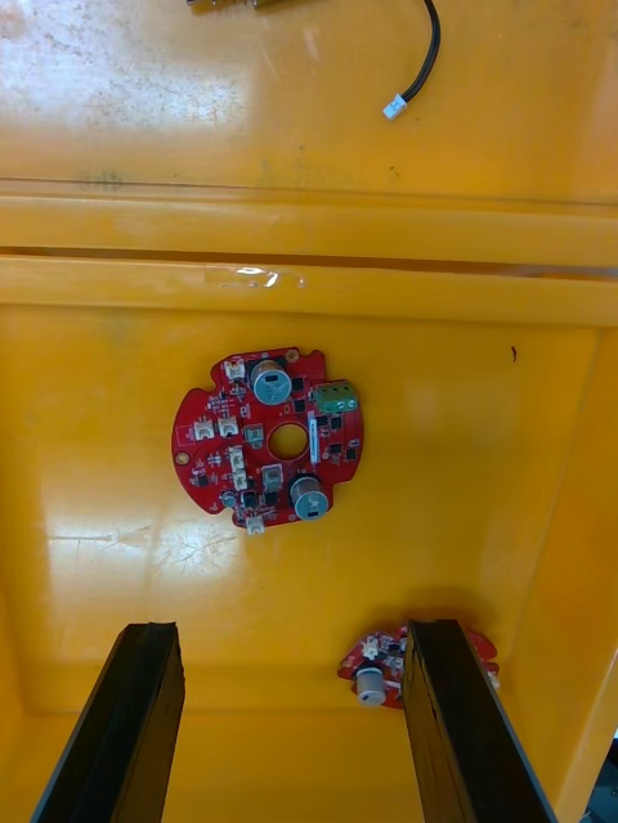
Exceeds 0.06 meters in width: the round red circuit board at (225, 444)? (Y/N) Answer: Y.
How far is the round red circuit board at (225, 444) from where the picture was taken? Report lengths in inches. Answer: 9.3
